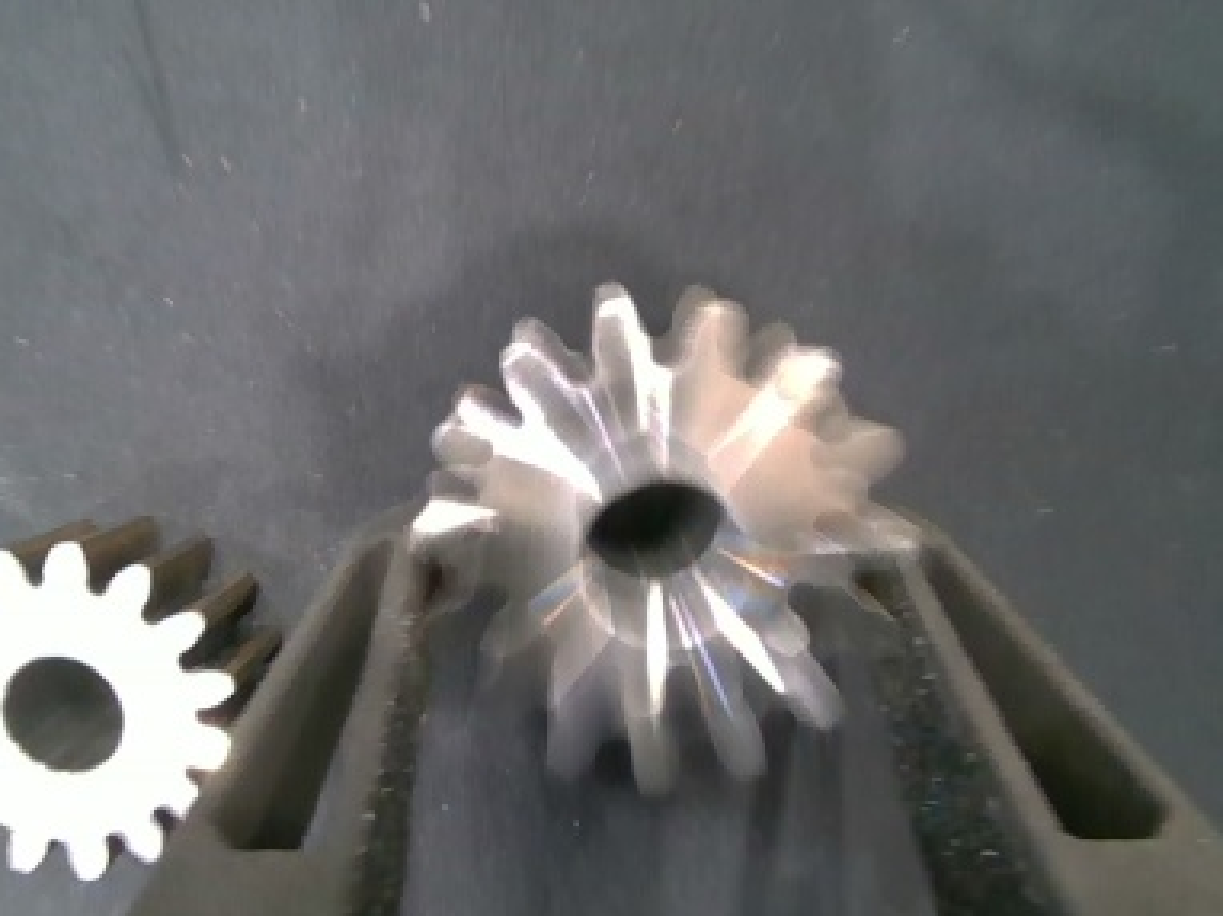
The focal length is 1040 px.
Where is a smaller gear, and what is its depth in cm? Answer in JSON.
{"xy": [72, 699], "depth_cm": 13.0}
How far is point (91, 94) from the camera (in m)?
0.134
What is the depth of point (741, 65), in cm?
13.4
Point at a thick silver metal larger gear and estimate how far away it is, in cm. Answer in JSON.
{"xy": [648, 485], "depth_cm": 10.8}
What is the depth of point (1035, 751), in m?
0.089
